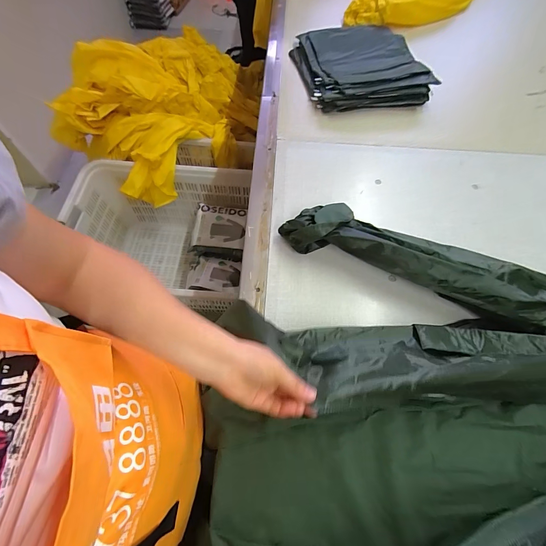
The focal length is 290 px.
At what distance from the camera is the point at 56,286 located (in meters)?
0.290

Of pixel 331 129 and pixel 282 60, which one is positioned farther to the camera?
pixel 282 60

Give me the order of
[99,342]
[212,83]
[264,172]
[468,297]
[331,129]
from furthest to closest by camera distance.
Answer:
[212,83] → [331,129] → [264,172] → [468,297] → [99,342]

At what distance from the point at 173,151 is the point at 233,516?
117.2cm

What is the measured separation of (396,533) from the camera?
37.5cm

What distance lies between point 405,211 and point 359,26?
685 millimetres

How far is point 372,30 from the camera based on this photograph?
89.2 cm

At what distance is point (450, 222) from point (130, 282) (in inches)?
24.75

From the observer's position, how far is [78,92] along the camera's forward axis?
113.9 cm

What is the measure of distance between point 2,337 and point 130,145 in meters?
1.279

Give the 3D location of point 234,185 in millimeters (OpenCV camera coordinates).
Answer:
(-165, -377, 1252)

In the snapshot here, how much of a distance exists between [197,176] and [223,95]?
0.475m

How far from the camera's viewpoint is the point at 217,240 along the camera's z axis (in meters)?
1.262

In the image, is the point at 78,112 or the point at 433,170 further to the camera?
the point at 78,112

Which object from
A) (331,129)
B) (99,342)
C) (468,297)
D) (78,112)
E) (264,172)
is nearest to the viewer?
(99,342)

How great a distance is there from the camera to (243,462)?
1.348ft

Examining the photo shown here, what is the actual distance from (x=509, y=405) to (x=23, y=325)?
0.601 m

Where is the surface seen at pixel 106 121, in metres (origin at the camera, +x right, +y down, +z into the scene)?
(-0.700, -0.639, 1.227)

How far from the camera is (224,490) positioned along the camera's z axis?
39.4 cm

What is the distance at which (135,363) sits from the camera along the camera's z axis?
1.246 feet

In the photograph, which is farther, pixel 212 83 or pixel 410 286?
pixel 212 83

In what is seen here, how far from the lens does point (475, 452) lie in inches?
16.64

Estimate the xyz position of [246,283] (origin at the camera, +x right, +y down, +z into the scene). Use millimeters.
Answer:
(-50, 20, 542)
